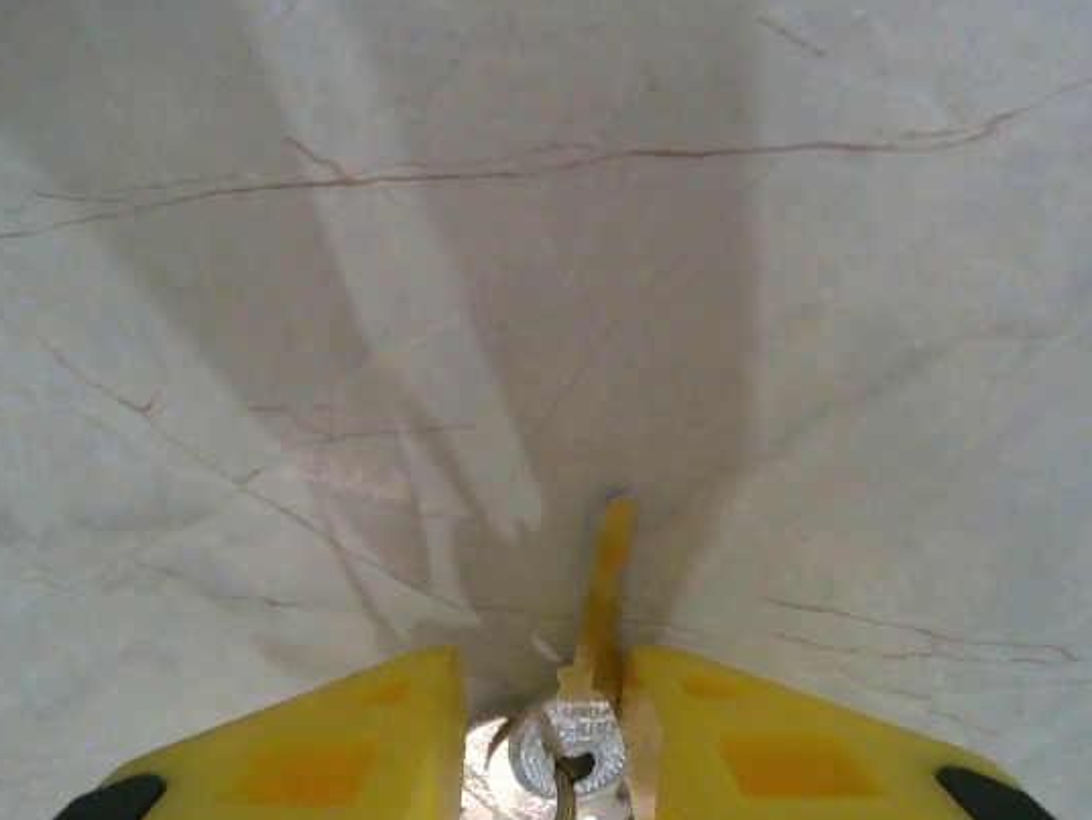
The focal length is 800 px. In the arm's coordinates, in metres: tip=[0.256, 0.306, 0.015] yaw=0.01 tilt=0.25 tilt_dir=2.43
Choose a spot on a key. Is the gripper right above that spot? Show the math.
Key: pixel (607, 558)
Going straight down, the gripper lands at: (548, 673)
Gap right in the image ~ 0.007 m
Gap up in the image ~ 0.015 m
Image right, in the arm's axes = (cos(yaw), sin(yaw)) = (cos(0.01), sin(0.01)) = (1.000, 0.010)
Image up, in the arm's axes = (-sin(yaw), cos(yaw)) = (-0.010, 1.000)
Move = gap right * image right + gap up * image up = 0.007 * (1.000, 0.010) + 0.015 * (-0.010, 1.000) = (0.007, 0.015) m
New position = tip + move = (0.256, 0.306) + (0.007, 0.015) = (0.263, 0.321) m
Length of the move = sqrt(0.007**2 + 0.015**2) = 0.017 m
Lined up (within 0.02 m)? 0.017 < 0.02, so yes
